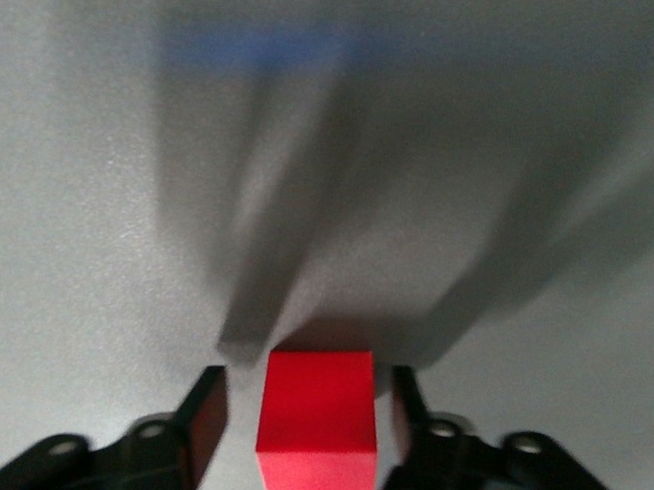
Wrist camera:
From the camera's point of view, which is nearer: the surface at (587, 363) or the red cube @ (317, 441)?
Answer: the red cube @ (317, 441)
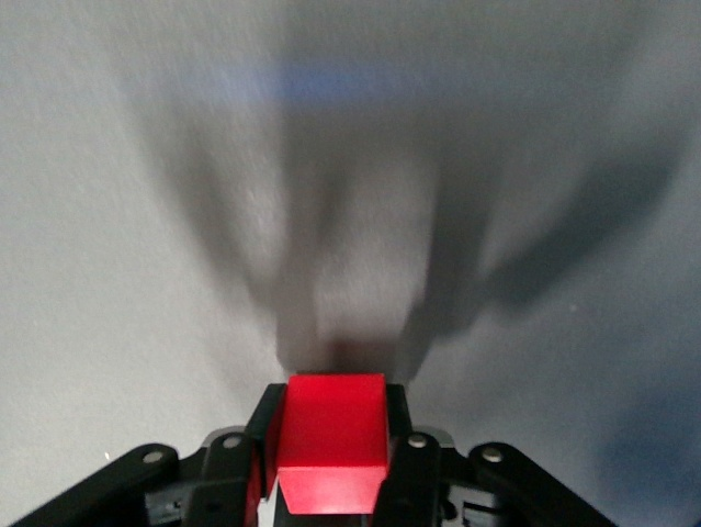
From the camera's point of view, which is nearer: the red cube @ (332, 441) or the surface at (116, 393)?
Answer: the red cube @ (332, 441)
